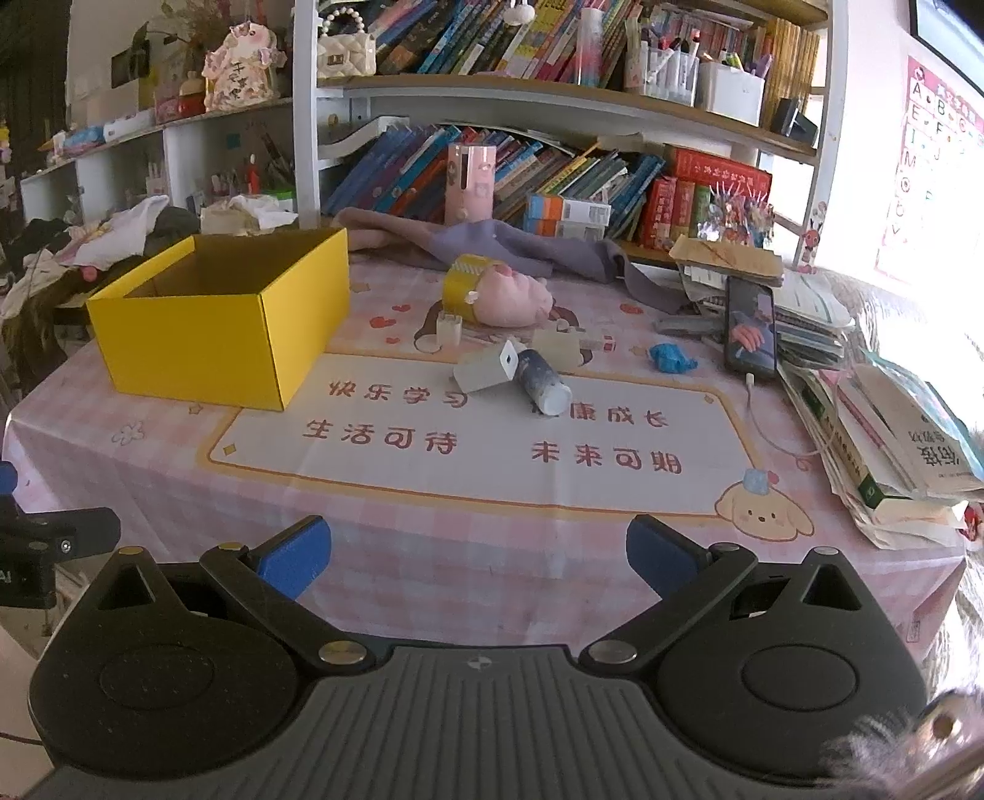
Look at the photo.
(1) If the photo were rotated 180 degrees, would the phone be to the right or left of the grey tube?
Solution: Left.
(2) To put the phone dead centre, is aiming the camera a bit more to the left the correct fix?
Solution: No.
